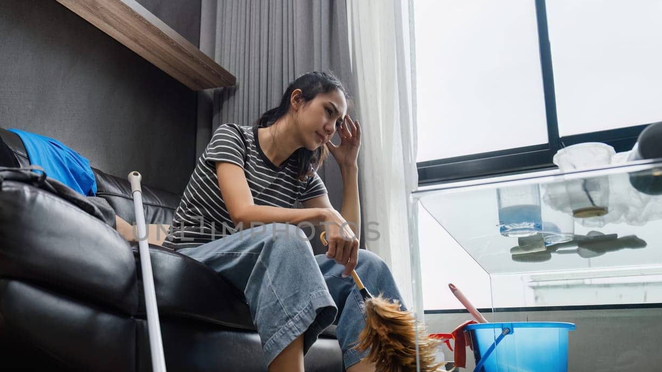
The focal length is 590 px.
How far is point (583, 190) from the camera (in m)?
0.948
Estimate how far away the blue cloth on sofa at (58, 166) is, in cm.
188.8
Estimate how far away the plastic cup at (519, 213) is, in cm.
97.8
